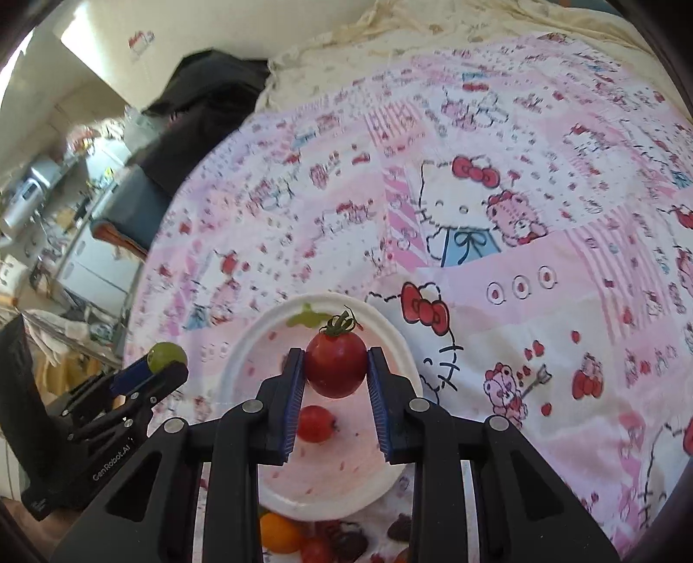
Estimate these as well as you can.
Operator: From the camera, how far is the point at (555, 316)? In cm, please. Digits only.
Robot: 13.6
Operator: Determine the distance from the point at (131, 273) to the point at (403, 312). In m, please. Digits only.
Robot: 2.800
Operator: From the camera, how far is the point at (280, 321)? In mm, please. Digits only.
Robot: 256
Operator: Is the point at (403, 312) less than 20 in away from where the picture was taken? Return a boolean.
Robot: true
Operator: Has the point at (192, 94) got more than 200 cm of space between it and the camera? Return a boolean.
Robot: false
